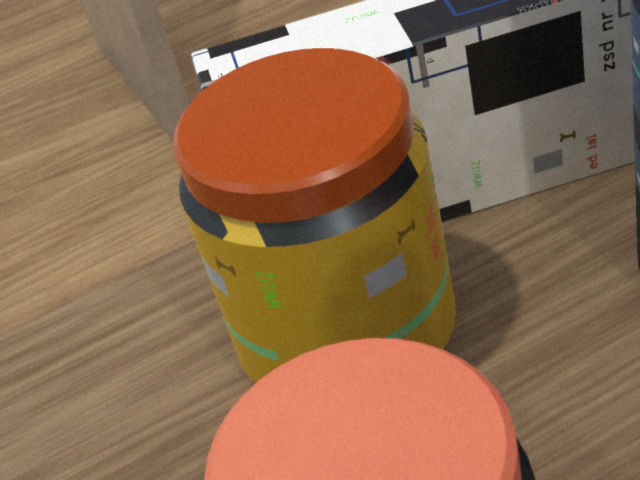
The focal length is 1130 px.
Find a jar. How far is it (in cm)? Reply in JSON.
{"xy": [314, 206], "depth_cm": 33.3}
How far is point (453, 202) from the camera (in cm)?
45.0
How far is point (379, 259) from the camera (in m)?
0.350
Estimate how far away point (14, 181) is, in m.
1.820
